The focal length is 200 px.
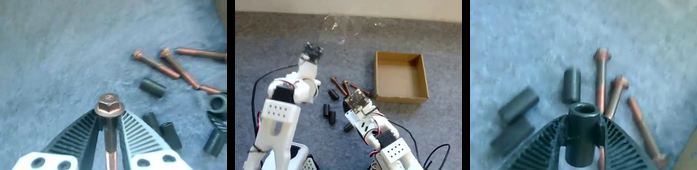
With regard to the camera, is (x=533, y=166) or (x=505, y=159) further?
(x=505, y=159)

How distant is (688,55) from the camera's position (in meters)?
0.267

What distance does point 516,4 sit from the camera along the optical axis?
0.259 m

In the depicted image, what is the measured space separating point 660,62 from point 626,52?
47 millimetres

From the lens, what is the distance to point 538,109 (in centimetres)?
19.5

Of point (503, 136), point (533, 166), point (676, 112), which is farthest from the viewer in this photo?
point (676, 112)

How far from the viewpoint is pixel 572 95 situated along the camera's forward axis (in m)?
0.193

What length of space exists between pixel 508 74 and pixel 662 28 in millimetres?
220

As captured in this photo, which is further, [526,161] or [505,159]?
[505,159]

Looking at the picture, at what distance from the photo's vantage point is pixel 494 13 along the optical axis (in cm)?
24.5

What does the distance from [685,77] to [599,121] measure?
18.0 centimetres

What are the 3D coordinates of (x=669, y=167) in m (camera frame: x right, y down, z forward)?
(0.082, 0.079, 0.186)

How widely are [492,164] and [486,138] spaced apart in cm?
2.3

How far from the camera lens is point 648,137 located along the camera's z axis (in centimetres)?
19.1

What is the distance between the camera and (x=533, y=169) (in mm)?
82

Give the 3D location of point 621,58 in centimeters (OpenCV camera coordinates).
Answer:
(4.7, -3.3, 24.4)

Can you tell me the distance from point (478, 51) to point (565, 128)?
155 mm

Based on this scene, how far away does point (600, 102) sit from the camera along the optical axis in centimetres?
20.3

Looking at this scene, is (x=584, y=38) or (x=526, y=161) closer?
(x=526, y=161)

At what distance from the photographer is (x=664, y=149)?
0.195 metres

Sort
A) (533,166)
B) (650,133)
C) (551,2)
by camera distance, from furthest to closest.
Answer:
(551,2) → (650,133) → (533,166)

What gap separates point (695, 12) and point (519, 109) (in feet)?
1.017

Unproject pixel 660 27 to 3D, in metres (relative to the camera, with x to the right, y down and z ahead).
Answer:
(0.113, -0.085, 0.286)
